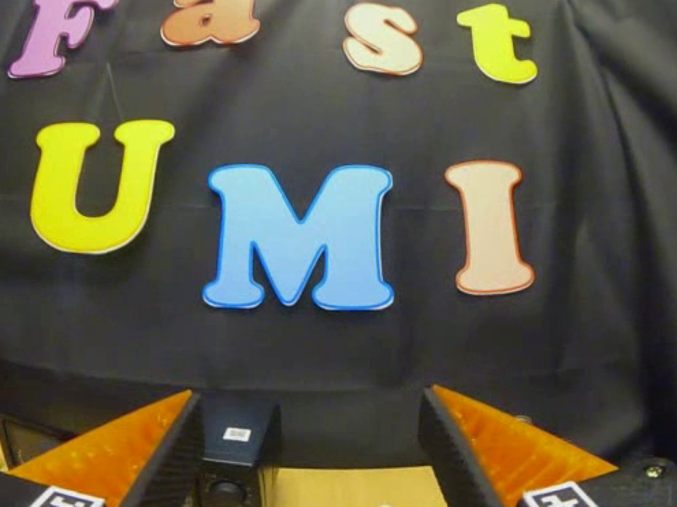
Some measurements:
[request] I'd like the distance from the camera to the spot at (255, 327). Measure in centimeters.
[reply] 75.4 centimeters
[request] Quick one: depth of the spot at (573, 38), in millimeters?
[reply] 1012 millimeters
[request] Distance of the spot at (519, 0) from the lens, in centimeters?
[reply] 105.9 centimeters
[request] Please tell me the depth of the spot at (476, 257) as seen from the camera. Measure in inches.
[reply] 32.7 inches
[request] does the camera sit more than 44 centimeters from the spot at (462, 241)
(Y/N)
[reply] Y
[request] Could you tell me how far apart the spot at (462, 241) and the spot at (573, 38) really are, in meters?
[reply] 0.824 meters
